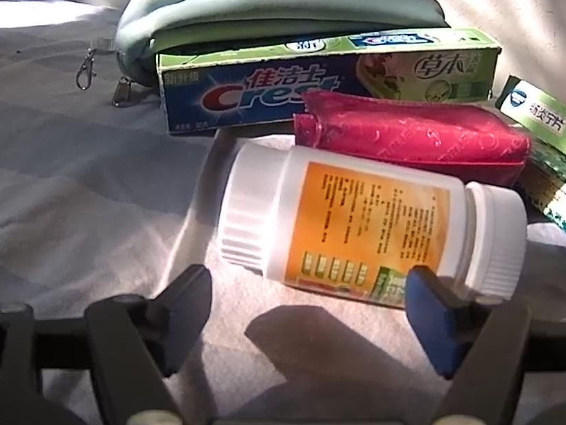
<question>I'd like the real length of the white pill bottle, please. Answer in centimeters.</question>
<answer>Roughly 10.5 centimetres.</answer>
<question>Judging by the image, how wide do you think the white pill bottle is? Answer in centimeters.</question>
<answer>Roughly 4.8 centimetres.</answer>
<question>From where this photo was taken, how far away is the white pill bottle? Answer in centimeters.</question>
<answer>Roughly 16.7 centimetres.</answer>
